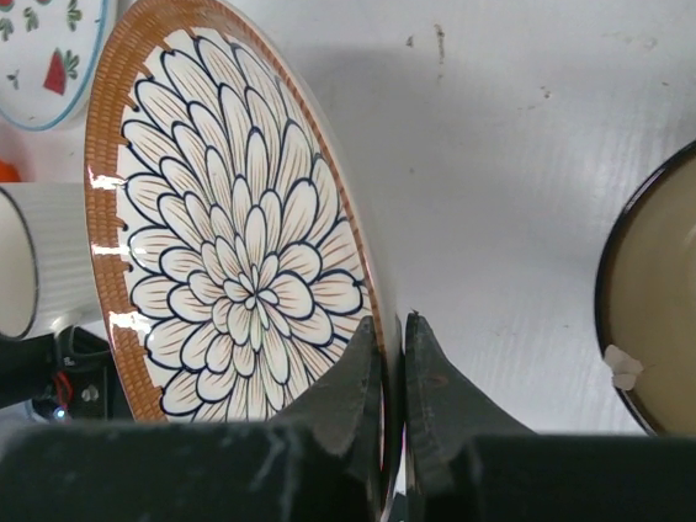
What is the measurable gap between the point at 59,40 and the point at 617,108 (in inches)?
15.60

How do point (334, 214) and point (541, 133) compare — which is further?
point (541, 133)

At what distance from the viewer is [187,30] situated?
0.179 meters

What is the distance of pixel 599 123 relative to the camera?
204 millimetres

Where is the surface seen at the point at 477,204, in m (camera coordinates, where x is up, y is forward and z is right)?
(0.026, 0.240, 0.060)

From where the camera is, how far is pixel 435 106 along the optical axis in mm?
246

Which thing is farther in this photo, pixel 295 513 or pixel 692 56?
pixel 692 56

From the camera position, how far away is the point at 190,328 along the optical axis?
24.5 centimetres

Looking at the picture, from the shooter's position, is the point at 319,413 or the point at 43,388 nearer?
the point at 319,413

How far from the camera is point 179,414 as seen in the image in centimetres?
24.8

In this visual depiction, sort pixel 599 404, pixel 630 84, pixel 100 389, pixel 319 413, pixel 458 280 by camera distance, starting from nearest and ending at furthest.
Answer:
pixel 319 413 < pixel 630 84 < pixel 599 404 < pixel 458 280 < pixel 100 389

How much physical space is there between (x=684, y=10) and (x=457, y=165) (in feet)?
0.347

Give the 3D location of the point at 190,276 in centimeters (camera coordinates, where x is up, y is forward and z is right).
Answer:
(-0.7, 24.1, -6.8)

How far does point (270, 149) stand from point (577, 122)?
12.4cm

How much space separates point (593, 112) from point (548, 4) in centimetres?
4.9

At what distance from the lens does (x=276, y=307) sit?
20.1cm

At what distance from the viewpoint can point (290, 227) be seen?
0.186 metres

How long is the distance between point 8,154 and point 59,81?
0.409 ft

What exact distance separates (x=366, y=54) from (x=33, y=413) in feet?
1.529

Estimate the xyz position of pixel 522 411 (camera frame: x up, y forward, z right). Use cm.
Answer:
(-7.0, 24.0, 8.2)

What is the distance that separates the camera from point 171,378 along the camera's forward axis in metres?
0.251

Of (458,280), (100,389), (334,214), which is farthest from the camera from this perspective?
(100,389)

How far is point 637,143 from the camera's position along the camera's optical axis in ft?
0.645
